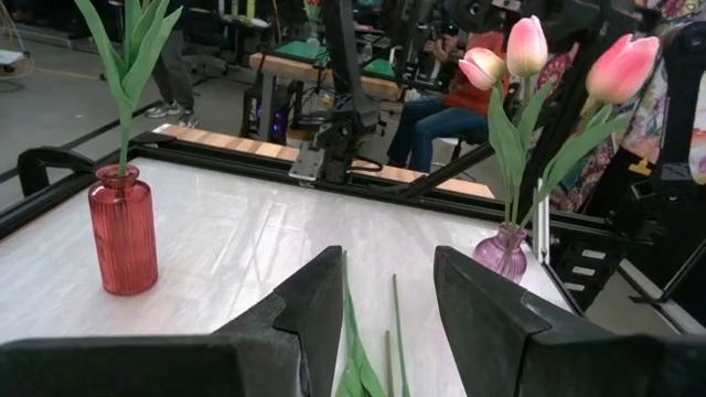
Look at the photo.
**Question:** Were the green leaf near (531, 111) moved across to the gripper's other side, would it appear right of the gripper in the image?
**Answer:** no

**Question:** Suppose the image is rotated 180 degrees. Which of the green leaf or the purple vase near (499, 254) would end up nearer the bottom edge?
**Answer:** the green leaf

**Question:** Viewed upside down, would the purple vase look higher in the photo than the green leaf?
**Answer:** yes

